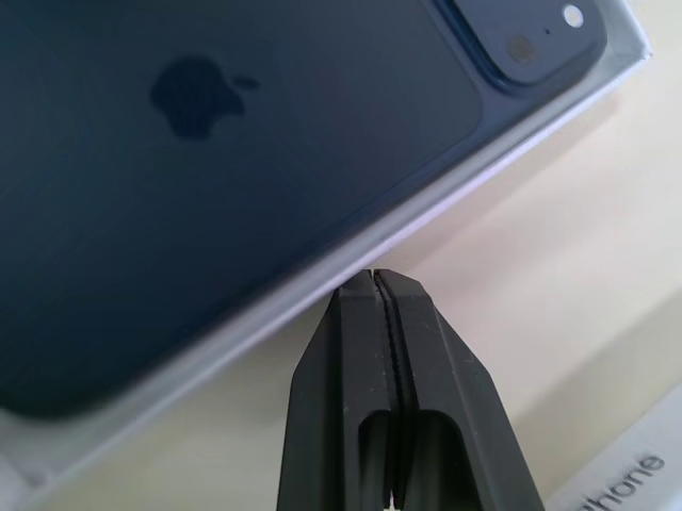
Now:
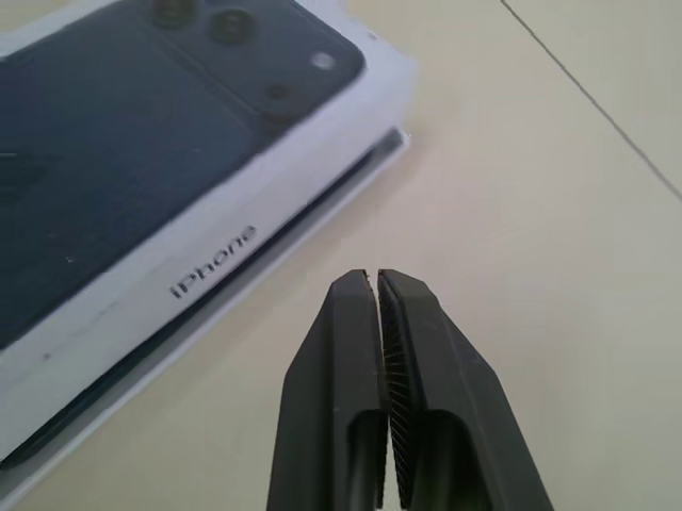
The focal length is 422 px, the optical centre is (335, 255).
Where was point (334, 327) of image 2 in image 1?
on the gripper
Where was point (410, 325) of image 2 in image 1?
on the gripper
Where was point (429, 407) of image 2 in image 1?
on the gripper
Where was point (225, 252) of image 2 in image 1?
moved
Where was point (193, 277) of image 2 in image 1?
moved
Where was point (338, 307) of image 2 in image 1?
on the gripper
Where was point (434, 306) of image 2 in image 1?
on the gripper
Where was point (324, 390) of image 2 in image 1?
on the gripper
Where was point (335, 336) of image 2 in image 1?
on the gripper
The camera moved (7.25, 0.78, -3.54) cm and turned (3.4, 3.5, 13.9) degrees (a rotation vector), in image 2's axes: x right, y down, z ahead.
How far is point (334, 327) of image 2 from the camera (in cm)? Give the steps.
Match in image 1: it moves with the camera, so can't triangulate
Depth ≈ 7.1 cm
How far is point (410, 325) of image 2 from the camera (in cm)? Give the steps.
Match in image 1: it moves with the camera, so can't triangulate
Depth ≈ 7.1 cm
